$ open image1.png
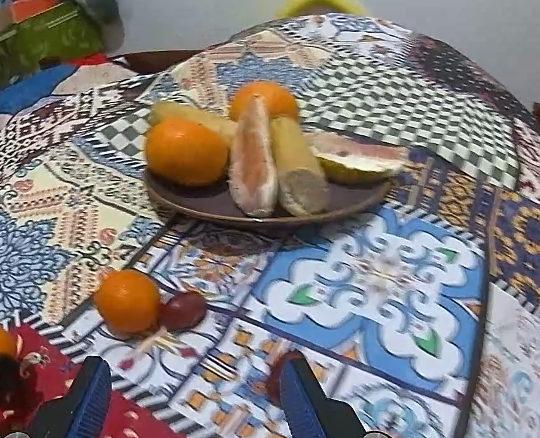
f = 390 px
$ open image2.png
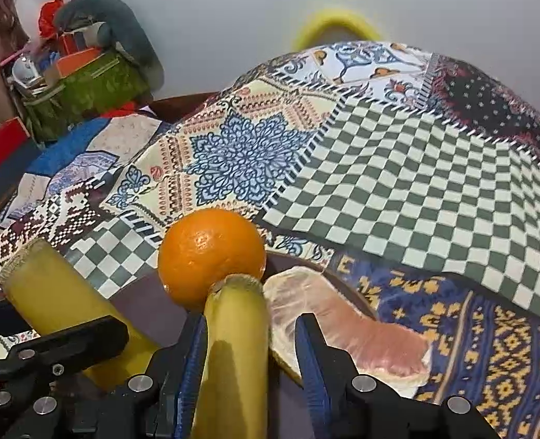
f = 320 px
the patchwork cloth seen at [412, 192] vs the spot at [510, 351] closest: the spot at [510, 351]
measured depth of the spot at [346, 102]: 33.7 cm
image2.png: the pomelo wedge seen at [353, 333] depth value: 14.6 cm
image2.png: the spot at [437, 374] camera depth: 13.6 cm
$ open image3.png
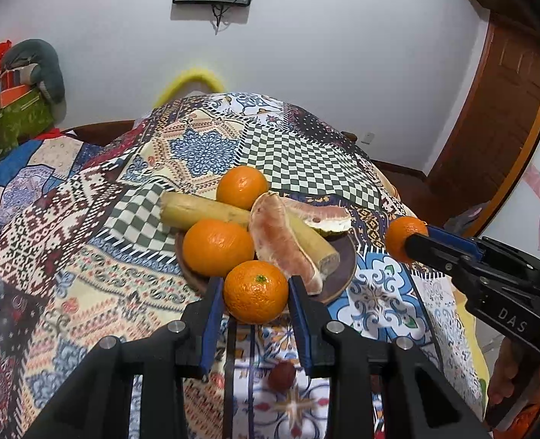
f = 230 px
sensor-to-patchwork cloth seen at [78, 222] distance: 19.9 cm
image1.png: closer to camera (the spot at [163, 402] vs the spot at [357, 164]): the spot at [163, 402]
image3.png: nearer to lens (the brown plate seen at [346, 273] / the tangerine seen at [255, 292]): the tangerine
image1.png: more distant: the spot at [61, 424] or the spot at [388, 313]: the spot at [388, 313]
